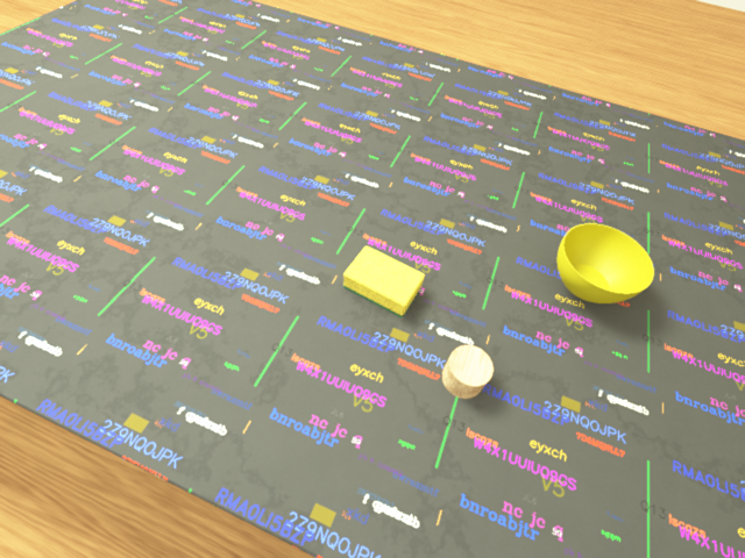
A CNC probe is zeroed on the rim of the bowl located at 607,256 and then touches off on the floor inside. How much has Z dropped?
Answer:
6.8cm
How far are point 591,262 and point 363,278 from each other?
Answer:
40.3cm
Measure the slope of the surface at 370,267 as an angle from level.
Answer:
0°
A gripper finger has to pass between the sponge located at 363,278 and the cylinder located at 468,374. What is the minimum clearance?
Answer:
9.6cm
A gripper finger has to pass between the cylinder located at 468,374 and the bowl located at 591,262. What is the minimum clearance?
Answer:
19.5cm
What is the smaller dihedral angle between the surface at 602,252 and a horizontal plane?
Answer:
60°
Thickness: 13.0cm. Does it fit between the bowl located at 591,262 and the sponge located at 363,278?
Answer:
Yep
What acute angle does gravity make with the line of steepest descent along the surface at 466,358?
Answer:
90°
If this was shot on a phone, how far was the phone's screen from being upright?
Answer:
53°
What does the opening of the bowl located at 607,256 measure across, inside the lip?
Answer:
13.6cm
